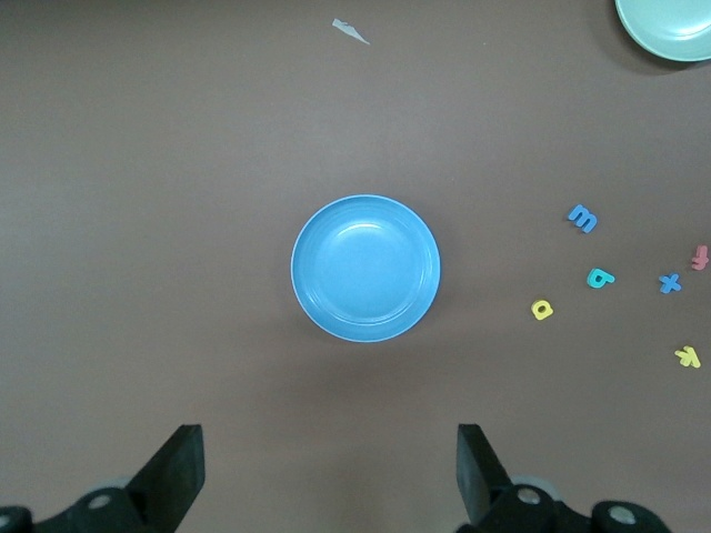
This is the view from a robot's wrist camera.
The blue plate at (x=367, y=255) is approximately 19.6cm in width.
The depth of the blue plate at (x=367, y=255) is 58.7cm.
